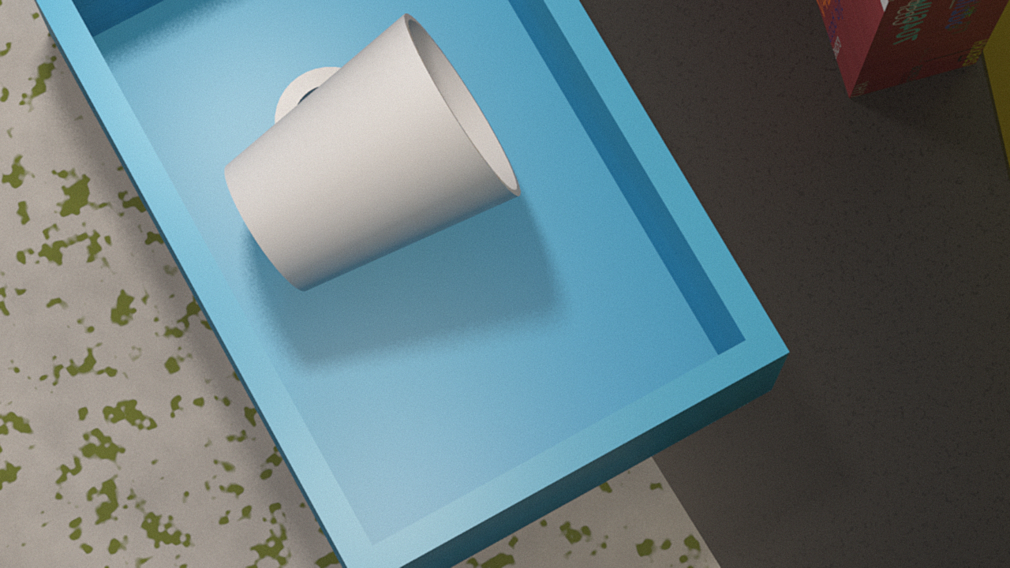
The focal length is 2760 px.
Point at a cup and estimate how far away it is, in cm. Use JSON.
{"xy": [370, 162], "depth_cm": 112.6}
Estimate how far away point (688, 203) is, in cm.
114.6
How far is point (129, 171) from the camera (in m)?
1.155
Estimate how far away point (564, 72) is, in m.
1.206
